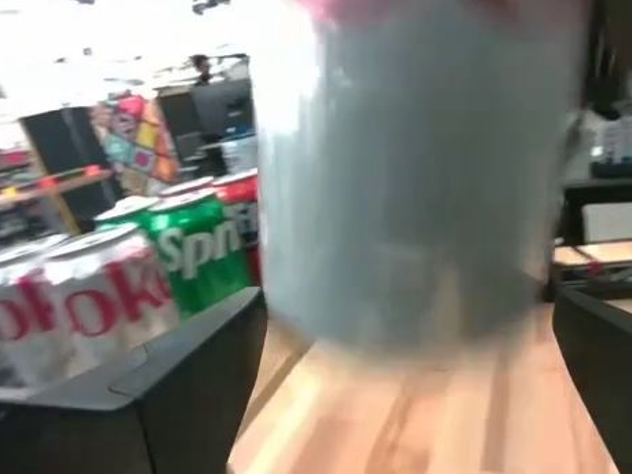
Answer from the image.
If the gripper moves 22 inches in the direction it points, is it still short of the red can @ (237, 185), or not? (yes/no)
no
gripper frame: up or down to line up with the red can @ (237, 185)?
down
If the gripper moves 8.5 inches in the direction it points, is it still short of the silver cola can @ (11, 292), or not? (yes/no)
no
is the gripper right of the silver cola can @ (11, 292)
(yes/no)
yes
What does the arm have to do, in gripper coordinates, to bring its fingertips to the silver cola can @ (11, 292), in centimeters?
24.6 centimeters left; 8.2 centimeters down; 16.0 centimeters forward
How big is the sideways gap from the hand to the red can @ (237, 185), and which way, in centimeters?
13.7 centimeters left
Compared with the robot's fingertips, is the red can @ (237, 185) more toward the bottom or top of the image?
top
